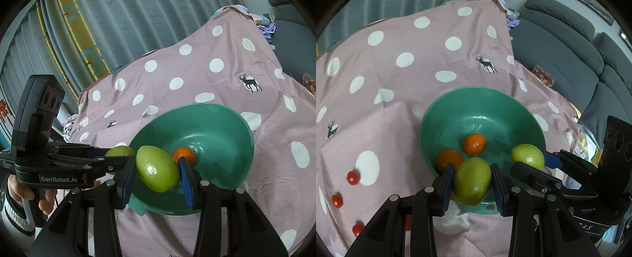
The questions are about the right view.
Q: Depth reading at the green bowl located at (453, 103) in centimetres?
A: 22.3 centimeters
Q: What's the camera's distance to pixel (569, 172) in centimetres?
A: 11.9 centimeters
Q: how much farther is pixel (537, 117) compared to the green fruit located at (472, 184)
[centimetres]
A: 27.4 centimeters
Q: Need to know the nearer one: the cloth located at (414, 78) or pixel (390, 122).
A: Pixel (390, 122)
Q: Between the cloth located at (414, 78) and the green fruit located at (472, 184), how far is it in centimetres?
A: 35.0 centimeters
